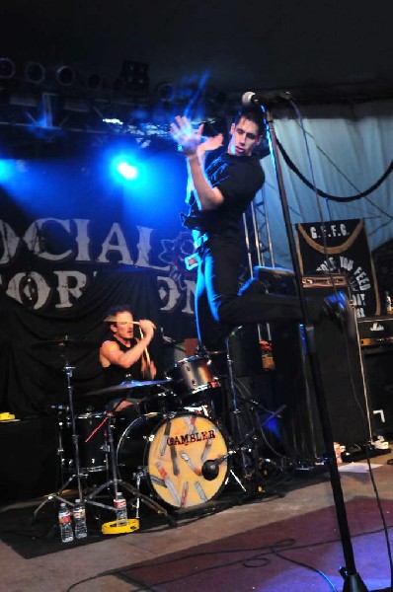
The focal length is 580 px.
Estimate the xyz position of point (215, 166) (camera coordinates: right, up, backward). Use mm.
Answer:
(119, 800, -3578)

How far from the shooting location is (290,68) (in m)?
7.87

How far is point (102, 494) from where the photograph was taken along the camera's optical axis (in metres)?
4.99

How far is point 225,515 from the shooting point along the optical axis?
3832 millimetres

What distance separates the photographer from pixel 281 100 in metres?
2.29

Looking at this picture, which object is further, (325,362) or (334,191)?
(334,191)

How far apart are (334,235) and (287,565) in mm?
5632

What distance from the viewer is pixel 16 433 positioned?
5863mm

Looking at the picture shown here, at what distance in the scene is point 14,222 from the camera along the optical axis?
692 centimetres

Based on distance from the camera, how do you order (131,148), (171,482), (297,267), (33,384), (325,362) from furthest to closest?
1. (131,148)
2. (33,384)
3. (325,362)
4. (171,482)
5. (297,267)

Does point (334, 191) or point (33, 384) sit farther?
point (334, 191)

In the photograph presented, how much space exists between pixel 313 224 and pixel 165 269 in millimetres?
2058

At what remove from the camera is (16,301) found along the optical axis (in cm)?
666

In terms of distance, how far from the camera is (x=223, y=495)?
445 cm

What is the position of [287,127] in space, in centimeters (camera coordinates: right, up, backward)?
(123, 227, -782)

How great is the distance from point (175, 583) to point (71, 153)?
593 cm

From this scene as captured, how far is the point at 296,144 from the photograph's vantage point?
7934 millimetres

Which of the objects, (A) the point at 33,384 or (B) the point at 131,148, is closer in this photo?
(A) the point at 33,384

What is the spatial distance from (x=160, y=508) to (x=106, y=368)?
1909mm

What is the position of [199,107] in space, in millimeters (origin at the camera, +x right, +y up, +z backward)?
(44, 2414, -7418)

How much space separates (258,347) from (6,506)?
3042mm

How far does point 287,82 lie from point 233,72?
35.2 inches

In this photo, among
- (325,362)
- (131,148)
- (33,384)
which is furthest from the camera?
(131,148)
